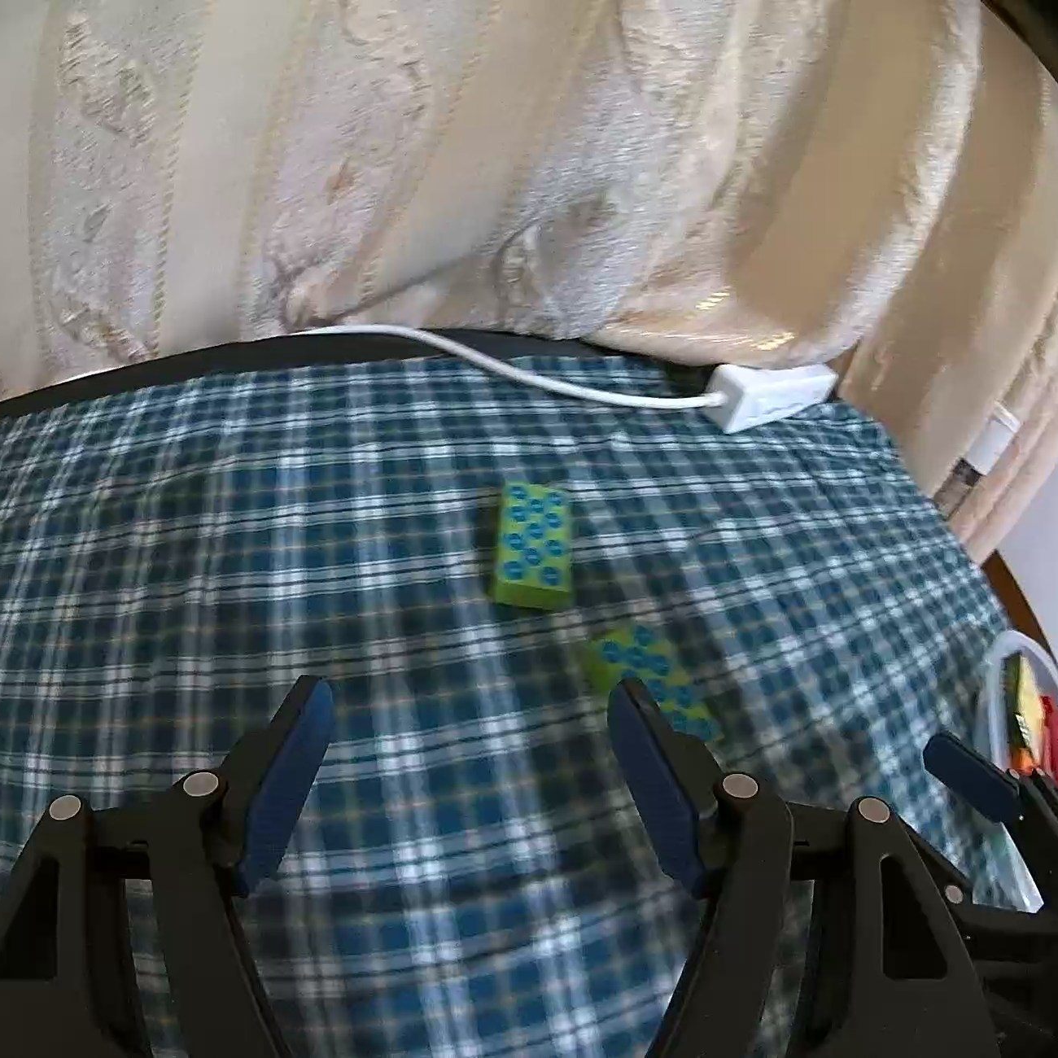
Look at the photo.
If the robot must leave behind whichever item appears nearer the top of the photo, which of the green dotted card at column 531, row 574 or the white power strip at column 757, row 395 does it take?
the green dotted card
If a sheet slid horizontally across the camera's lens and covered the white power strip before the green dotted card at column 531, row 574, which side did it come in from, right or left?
right
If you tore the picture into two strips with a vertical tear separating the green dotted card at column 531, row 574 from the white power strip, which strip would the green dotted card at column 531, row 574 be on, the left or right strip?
left
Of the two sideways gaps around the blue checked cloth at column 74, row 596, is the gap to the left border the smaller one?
yes
